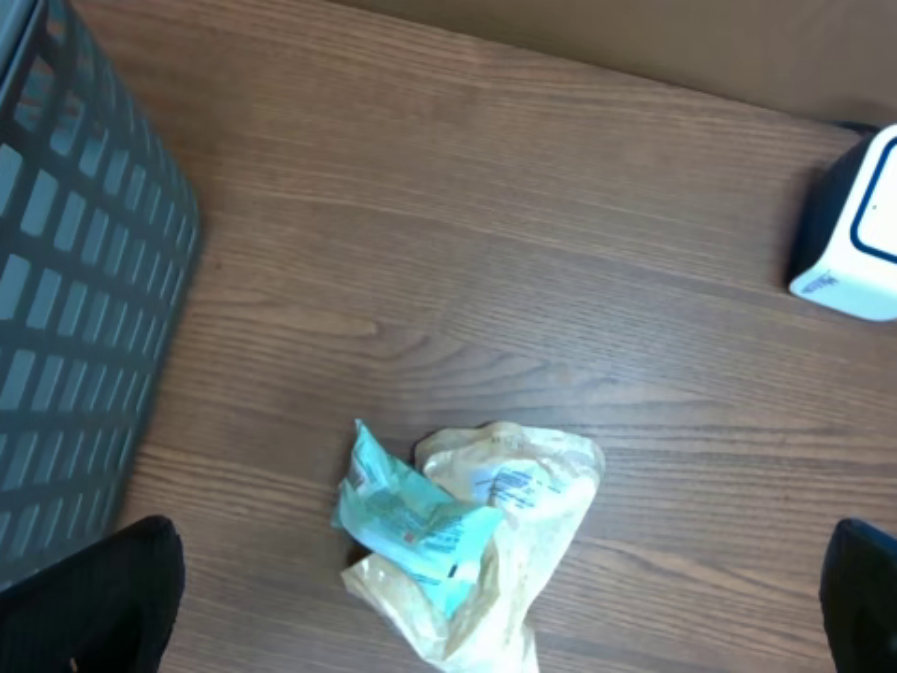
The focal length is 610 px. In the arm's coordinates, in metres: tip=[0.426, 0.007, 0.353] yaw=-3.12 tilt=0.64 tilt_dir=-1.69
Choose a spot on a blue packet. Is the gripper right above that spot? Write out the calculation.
Blue packet: pixel (406, 520)
Going straight down, the gripper lands at: (442, 470)
Gap right in the image ≈ -0.023 m
Gap up in the image ≈ -0.030 m
Image right, in the arm's axes = (cos(yaw), sin(yaw)) = (cos(-3.12), sin(-3.12)) = (-1.000, -0.022)
Image up, in the arm's axes = (-sin(yaw), cos(yaw)) = (0.022, -1.000)
Move = gap right × image right + gap up × image up = -0.023 × (-1.000, -0.022) + (-0.030) × (0.022, -1.000) = (0.022, 0.031) m
Target = tip + move = (0.426, 0.007) + (0.022, 0.031) = (0.448, 0.038) m
Length of the move = √(0.022² + 0.031²) = 0.038 m
Lined up (within 0.02 m)? 0.038 ≥ 0.02, so no
